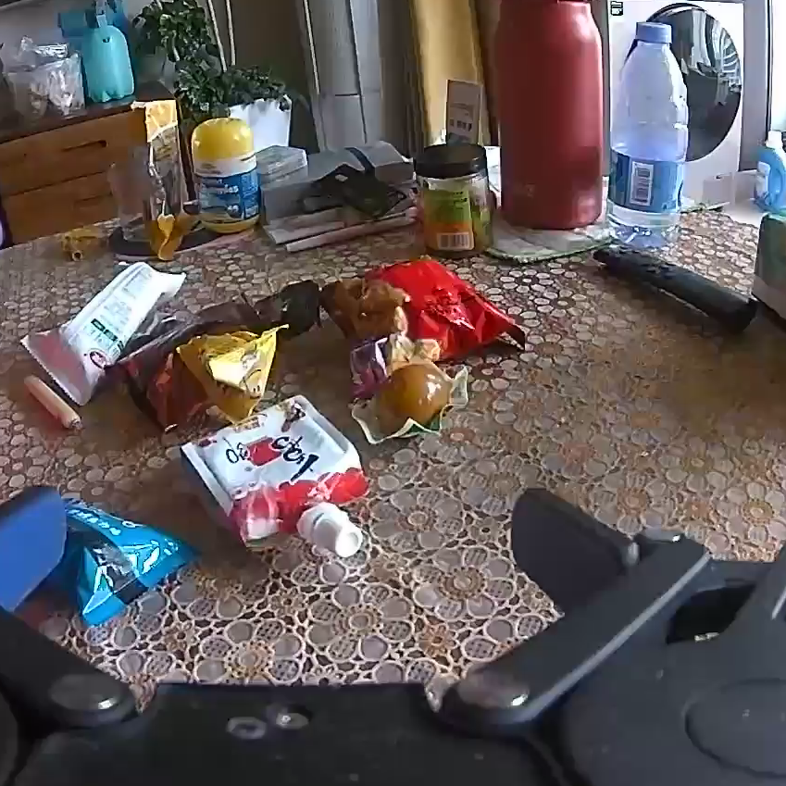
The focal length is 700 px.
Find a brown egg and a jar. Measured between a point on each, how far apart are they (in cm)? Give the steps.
Brown egg: pixel (416, 393), depth ≈ 36.2 cm
Jar: pixel (452, 171), depth ≈ 53.5 cm
Difference across the image ≈ 17.3 cm
Depth difference = 53.5 − 36.2 = 17.3 cm
Distance = √(difference across the image² + depth difference²) = √(17.3² + 17.3²) = 24.5 cm
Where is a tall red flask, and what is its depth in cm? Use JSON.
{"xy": [544, 50], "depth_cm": 52.5}
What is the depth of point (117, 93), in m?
1.734
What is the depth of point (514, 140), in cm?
57.9
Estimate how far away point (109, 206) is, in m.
1.753
